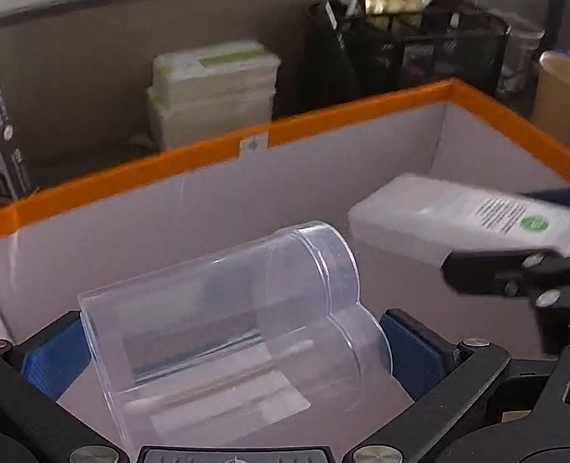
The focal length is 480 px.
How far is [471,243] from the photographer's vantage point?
7.52 inches

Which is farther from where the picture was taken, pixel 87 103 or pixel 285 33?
pixel 285 33

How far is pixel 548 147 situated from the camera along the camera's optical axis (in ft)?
0.776

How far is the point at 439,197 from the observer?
0.727ft

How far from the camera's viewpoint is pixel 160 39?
0.364 m

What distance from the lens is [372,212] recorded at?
9.13 inches

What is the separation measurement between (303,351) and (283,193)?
139 mm

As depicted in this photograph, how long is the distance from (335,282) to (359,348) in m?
0.020

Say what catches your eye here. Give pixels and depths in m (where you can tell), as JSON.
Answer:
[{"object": "clear plastic jar", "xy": [236, 342]}, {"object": "tissue pack", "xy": [469, 219], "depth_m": 0.200}, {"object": "orange-rimmed white box", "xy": [133, 173], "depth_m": 0.199}]

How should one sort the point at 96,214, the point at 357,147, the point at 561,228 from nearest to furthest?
the point at 561,228, the point at 96,214, the point at 357,147

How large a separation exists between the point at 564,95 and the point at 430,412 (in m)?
0.382

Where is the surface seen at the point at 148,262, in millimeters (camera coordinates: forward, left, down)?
(235, 68, 16)

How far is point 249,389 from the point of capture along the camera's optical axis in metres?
0.121

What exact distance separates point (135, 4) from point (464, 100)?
0.255 m

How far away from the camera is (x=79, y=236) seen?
20.2cm

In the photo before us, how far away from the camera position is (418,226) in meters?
0.212

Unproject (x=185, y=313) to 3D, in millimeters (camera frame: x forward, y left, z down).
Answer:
(121, 25, 21)

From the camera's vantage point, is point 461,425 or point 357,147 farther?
point 357,147
